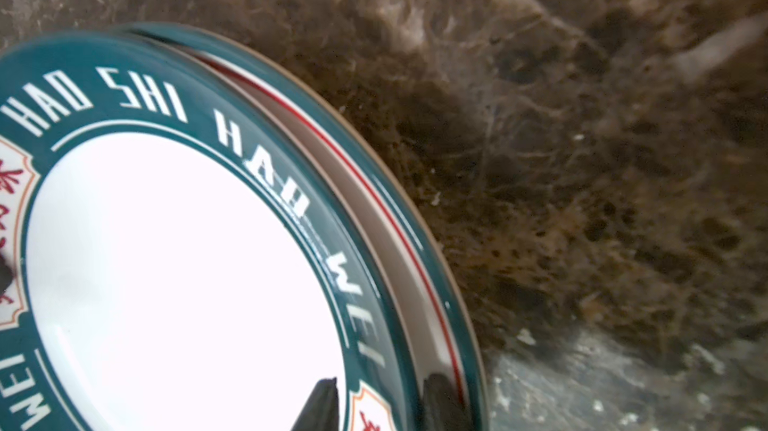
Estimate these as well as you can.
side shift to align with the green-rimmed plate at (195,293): 6.4 centimetres left.
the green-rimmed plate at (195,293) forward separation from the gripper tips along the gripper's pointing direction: 3.7 centimetres.
